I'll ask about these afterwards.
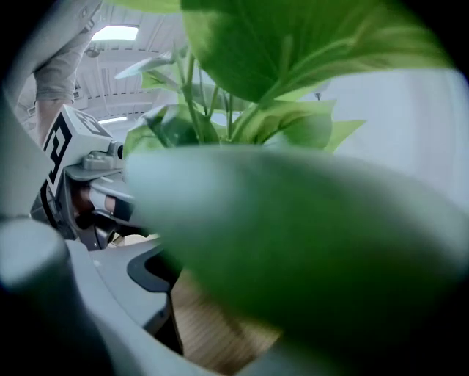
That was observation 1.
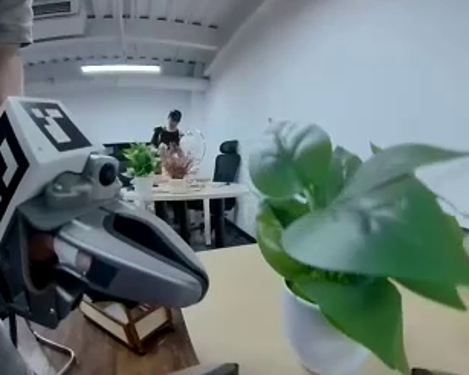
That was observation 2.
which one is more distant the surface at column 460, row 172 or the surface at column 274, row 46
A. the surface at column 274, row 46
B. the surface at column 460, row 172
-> A. the surface at column 274, row 46
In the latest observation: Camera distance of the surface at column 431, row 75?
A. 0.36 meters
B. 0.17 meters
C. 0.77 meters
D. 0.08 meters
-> C. 0.77 meters
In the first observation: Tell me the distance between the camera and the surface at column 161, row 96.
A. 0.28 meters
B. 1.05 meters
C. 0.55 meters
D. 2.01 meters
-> D. 2.01 meters
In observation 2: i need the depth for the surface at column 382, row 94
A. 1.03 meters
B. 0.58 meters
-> A. 1.03 meters
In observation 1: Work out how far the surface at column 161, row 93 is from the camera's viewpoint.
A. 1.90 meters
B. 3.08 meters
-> A. 1.90 meters
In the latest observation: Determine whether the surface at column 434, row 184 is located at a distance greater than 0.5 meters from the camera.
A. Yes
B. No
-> A. Yes
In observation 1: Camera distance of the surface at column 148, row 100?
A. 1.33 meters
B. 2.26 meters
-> B. 2.26 meters
